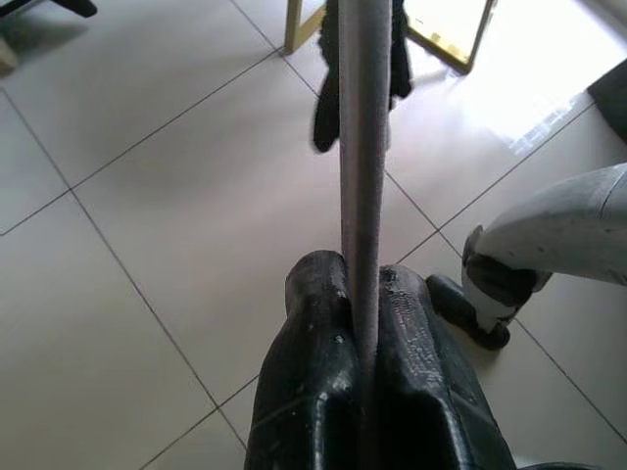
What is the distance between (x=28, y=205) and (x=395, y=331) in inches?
41.19

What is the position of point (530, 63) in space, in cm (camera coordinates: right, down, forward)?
(53.3, -41.9, 95.1)

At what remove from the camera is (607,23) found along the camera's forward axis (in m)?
0.97

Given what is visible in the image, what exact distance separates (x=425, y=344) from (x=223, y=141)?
898 mm

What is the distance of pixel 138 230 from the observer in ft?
2.87

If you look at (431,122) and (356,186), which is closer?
(356,186)

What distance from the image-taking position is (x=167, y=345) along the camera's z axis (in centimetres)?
82.4

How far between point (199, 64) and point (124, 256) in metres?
0.48

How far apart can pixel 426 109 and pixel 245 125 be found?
0.42 metres

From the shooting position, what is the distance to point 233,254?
2.819ft

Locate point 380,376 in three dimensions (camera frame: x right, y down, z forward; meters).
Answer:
(0.011, 0.023, 0.064)

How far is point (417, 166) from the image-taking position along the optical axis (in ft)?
2.91

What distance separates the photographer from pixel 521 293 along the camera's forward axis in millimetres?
466

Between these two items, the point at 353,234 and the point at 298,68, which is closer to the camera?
the point at 353,234

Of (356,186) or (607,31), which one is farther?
(607,31)

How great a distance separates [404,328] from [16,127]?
1.13 meters

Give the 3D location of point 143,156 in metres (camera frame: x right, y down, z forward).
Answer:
(-0.380, -0.181, 0.905)

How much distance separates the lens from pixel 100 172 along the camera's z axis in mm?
901

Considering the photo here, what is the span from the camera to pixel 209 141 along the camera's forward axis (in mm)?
906

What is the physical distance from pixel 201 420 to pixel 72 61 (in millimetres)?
870

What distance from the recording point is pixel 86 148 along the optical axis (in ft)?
2.98
